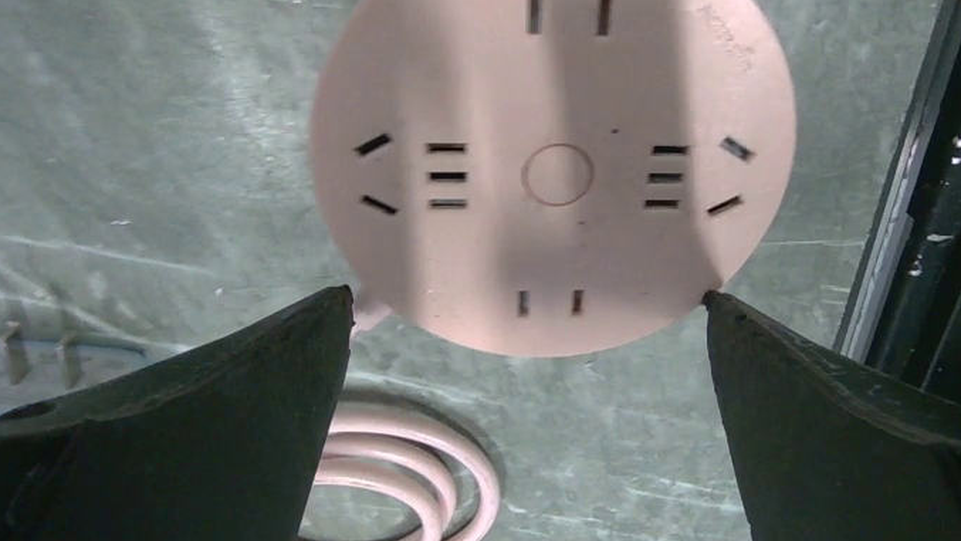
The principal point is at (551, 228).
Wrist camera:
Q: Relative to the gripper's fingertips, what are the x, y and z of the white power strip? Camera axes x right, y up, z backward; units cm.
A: -13.5, -2.1, -1.2
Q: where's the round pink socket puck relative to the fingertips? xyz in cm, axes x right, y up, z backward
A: 0.7, 4.0, 3.0
